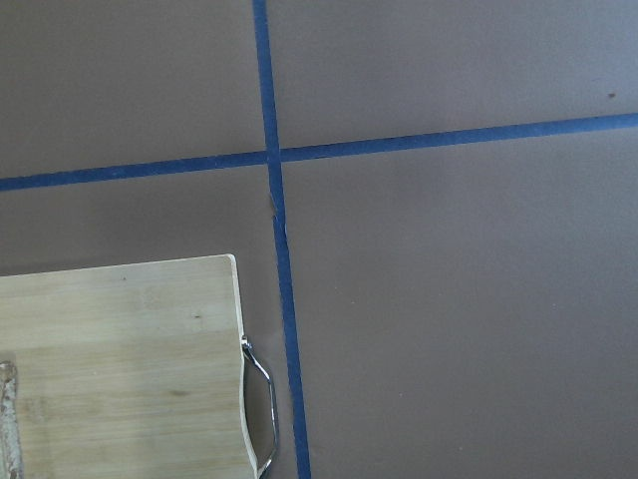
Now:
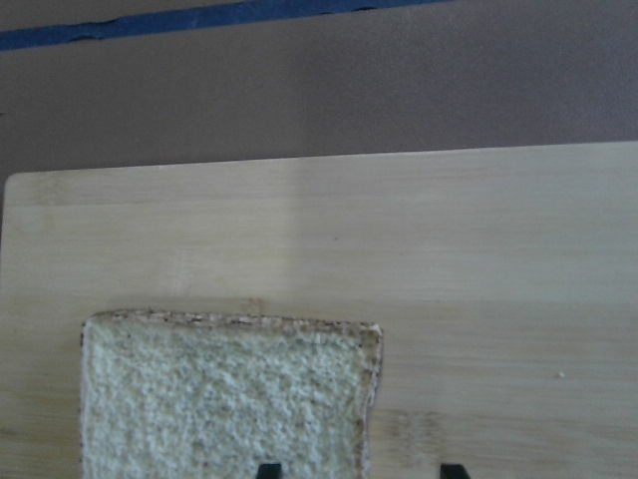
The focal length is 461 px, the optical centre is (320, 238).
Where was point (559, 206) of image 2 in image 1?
[91, 297]
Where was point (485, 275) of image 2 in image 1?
[61, 332]
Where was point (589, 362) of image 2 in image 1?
[107, 366]
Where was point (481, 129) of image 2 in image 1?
[63, 257]
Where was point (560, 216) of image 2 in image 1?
[92, 302]
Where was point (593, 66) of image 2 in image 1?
[113, 223]
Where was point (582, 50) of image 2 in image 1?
[108, 215]
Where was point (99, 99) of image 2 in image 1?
out of view
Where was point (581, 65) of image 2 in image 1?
[107, 223]
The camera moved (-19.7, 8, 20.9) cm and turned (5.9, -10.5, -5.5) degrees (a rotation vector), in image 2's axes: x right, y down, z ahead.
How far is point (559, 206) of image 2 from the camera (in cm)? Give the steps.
Match in image 1: (91, 297)
Lens distortion: small
With the camera's turn undone = (91, 297) rotated by (-5.9, 10.5, 5.5) degrees = (179, 323)
Parallax in x = 179 - 559 = -380 px
Pixels from centre = 179 - 320 = -141 px
Depth = (focal length * move right - pixels from centre * move ahead) / parallax = (461 * (-19.7) - (-141) * 20.9) / (-380) = (-9081.7 - (-2946.9)) / (-380) = -6134.8 / (-380) = 16.1 cm
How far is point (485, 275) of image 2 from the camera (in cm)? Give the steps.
Match in image 1: (61, 332)
Lens distortion: small
With the camera's turn undone = (61, 332) rotated by (-5.9, 10.5, 5.5) degrees = (149, 353)
Parallax in x = 149 - 485 = -336 px
Pixels from centre = 149 - 320 = -171 px
Depth = (focal length * move right - pixels from centre * move ahead) / parallax = (461 * (-19.7) - (-171) * 20.9) / (-336) = (-9081.7 - (-3573.9)) / (-336) = -5507.8 / (-336) = 16.4 cm
